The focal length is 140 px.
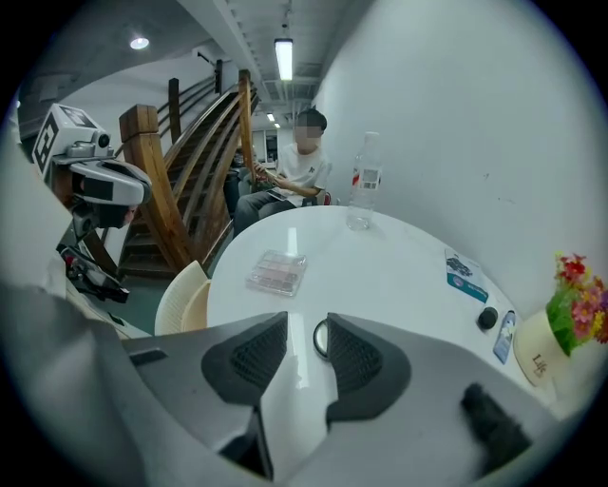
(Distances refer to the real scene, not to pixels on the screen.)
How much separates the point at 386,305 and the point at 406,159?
0.623 m

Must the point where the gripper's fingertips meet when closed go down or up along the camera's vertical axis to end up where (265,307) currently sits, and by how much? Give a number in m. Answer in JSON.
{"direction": "down", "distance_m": 0.038}

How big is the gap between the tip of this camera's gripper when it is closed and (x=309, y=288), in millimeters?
112

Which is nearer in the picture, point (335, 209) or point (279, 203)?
point (335, 209)

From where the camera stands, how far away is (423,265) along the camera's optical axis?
0.254 metres

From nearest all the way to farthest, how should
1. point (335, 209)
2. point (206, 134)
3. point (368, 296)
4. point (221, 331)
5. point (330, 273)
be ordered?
1. point (221, 331)
2. point (368, 296)
3. point (330, 273)
4. point (335, 209)
5. point (206, 134)

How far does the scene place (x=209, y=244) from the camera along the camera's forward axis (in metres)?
1.296

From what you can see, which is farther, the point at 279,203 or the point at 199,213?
the point at 199,213

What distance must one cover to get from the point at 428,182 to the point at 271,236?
1.836ft

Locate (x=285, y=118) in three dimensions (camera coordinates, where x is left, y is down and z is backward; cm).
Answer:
(69.6, -375.3, -349.4)

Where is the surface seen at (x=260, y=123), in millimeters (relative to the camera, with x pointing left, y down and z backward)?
(1436, -3601, -3454)

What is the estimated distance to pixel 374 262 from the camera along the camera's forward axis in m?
0.267

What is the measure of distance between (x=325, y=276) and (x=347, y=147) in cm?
131.2

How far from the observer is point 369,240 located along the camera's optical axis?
1.078ft

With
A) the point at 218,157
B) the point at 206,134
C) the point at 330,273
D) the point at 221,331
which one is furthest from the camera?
the point at 218,157

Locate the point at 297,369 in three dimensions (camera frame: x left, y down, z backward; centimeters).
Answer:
(1.2, 13.8, -12.6)

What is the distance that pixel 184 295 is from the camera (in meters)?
0.300

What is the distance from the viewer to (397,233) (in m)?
0.356

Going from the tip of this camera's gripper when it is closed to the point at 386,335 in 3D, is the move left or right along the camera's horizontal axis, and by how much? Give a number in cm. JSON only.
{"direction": "right", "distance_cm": 5.1}

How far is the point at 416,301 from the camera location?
7.52 inches

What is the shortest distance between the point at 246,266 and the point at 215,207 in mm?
1547

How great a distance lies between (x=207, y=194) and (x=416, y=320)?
1.752m

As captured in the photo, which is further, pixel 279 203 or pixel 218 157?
pixel 218 157

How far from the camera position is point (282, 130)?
3697 mm

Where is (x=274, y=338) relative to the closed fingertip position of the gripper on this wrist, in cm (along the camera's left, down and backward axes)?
(1.7, 1.4, 1.7)

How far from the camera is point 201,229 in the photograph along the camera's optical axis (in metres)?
1.162

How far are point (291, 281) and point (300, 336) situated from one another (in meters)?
0.086
